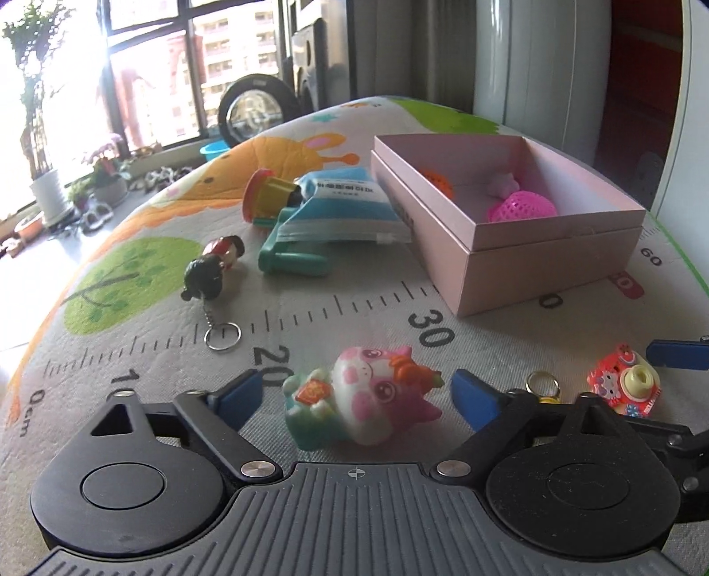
Input: Is the surface at <139, 81> more in the foreground than the teal toy located at <293, 262>? Yes or no? Not visible? Then just say 'none'.
Output: no
Input: Give the pixel coordinates of a blue packet. Not visible? Then just say 'none'.
Output: <346, 208>
Input: How far is the doll keychain from where the picture was taken, in millimeters? Not visible? Then just say 'none'.
Output: approx. 217 mm
Input: How much distance lies between the surface at <200, 54> and the surface at <204, 363>, point to point, in millimeters?
Output: approx. 2544 mm
Input: Is the surface at <135, 211> more than 200 mm from where the picture was taken? Yes or no?
Output: yes
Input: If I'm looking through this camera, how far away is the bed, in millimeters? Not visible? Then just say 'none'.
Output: none
Input: Can you see the open pink box? Yes or no?
Output: yes
